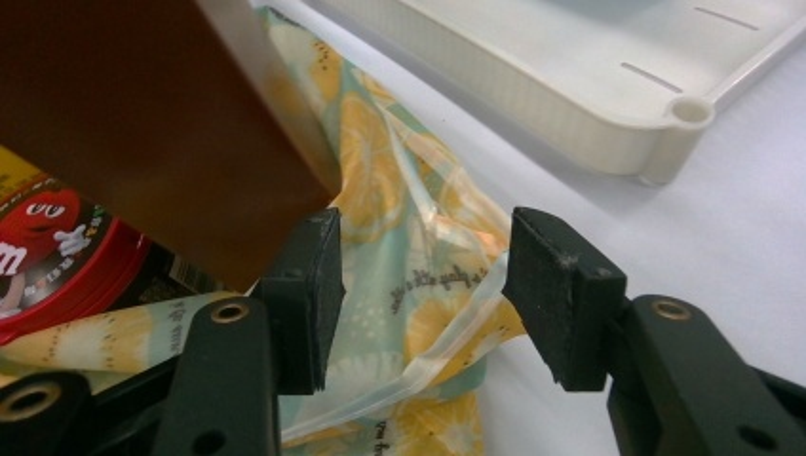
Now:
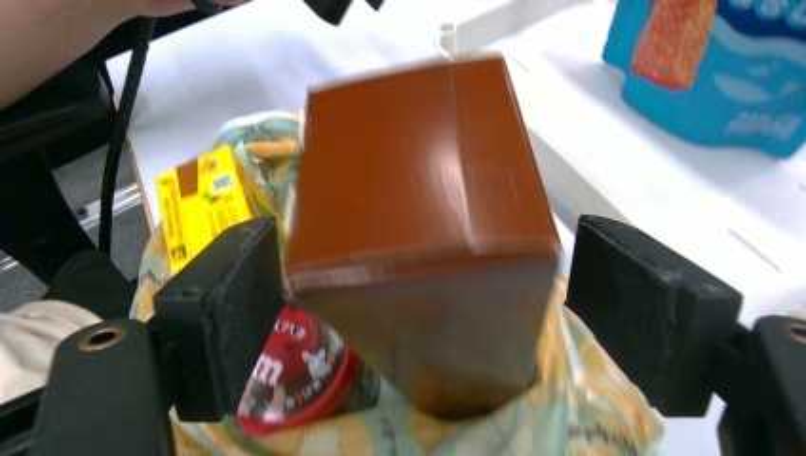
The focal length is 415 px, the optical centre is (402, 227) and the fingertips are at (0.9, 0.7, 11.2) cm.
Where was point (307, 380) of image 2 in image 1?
[56, 263]
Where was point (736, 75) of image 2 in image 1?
out of view
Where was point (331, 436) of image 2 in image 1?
[98, 329]
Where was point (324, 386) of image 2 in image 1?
[77, 264]
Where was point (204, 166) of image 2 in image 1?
out of view
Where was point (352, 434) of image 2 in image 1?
[128, 322]
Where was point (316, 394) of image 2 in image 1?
[66, 274]
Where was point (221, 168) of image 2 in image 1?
out of view
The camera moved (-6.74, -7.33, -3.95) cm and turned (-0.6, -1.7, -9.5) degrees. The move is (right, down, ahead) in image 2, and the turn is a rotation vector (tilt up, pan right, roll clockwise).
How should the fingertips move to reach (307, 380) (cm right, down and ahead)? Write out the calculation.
In image 1: (56, 263)
Lens distortion: small
Corrected for the turn = (56, 263) rotated by (0.6, 1.7, 9.5) degrees = (76, 203)
Shift in x = 76 - 307 = -231 px
Pixels from centre = 76 - 402 = -326 px
Depth = (focal length · move right - pixels from centre · move ahead) / shift = (415 · (-6.74) - (-326) · (-3.95)) / (-231) = (-2797.1 - 1287.7) / (-231) = -4084.8 / (-231) = 17.7 cm
Right of the camera = (x - centre x) · depth / focal length = (307 - 402) · 17.7 / 415 = -4.1 cm
Down from the camera = (y - centre y) · depth / focal length = (380 - 227) · 17.7 / 415 = 6.5 cm
Offset = (right, down, depth) - fingertips = (-4.1, 6.5, 17.7) - (0.9, 0.7, 11.2) = (-5.0, 5.8, 6.5) cm
Would closing now pinch that exact spot? no
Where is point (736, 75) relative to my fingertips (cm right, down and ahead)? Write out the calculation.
In image 1: out of view, so can't triangulate
Depth ≈ 25.3 cm
Right of the camera ≈ 20.7 cm
Down from the camera ≈ -9.4 cm
Offset = (right, down, depth) - fingertips = (20.7, -9.4, 25.3) - (0.9, 0.7, 11.2) = (19.8, -10.1, 14.1) cm
Would closing now pinch that exact spot? no
